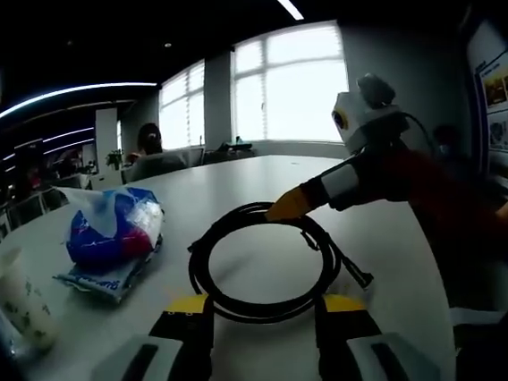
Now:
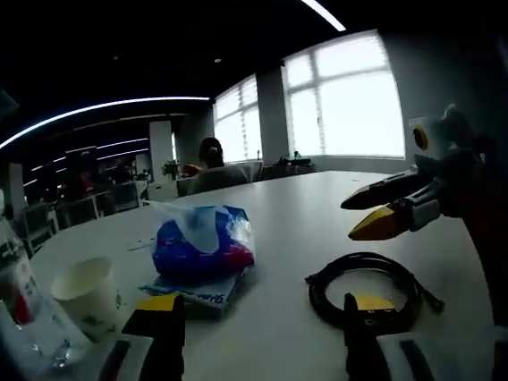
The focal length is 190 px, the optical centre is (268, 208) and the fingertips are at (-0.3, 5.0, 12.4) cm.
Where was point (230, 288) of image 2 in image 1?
[127, 274]
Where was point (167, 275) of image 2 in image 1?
[80, 264]
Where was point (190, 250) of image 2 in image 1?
[97, 237]
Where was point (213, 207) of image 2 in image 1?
[117, 189]
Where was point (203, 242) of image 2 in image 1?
[106, 227]
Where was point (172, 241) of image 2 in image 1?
[83, 229]
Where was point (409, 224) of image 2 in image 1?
[323, 198]
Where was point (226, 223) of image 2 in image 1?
[127, 205]
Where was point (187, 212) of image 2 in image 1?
[96, 197]
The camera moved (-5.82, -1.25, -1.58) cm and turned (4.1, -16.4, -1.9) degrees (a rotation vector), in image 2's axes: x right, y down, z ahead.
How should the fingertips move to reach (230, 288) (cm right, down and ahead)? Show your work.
Same point in image 1: (127, 274)
Lens distortion: too large to triangulate
Depth by eye ≈ 19.2 cm
Right of the camera ≈ -4.2 cm
Down from the camera ≈ 8.8 cm
Offset = (right, down, depth) - fingertips = (-4.2, 8.8, 19.2) - (-0.3, 5.0, 12.4) = (-3.9, 3.8, 6.8) cm
If I closed now, would that point be between the fingertips? no
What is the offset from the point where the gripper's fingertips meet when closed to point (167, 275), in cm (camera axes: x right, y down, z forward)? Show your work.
Same point in image 1: (80, 264)
Lens distortion: too large to triangulate
Depth by eye ≈ 21.3 cm
Right of the camera ≈ -13.4 cm
Down from the camera ≈ 8.9 cm
Offset = (right, down, depth) - fingertips = (-13.4, 8.9, 21.3) - (-0.3, 5.0, 12.4) = (-13.1, 3.9, 8.9) cm
If I closed now, would that point be between the fingertips? no
